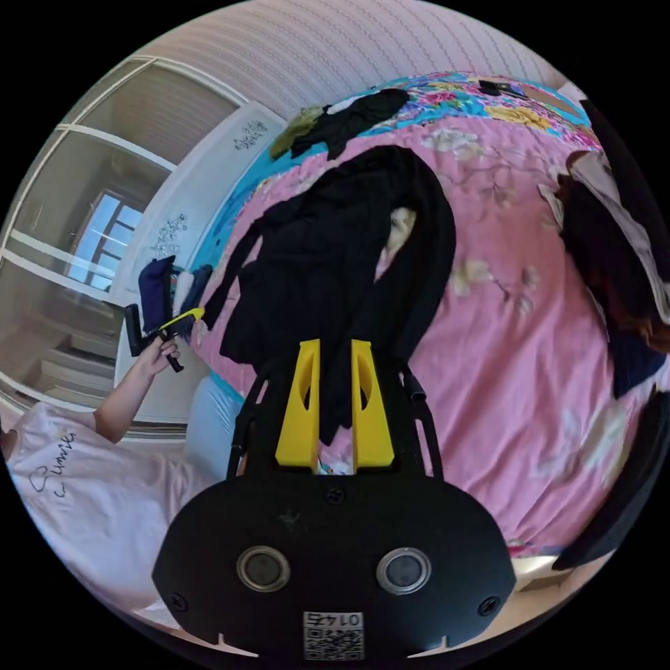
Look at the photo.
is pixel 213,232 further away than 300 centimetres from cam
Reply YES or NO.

NO

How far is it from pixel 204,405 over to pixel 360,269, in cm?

64.4 centimetres

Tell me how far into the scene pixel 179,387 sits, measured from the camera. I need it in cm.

138.3 centimetres

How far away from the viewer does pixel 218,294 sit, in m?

0.644 metres

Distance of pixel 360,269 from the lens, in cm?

31.9 centimetres

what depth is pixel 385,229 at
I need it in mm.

309 millimetres

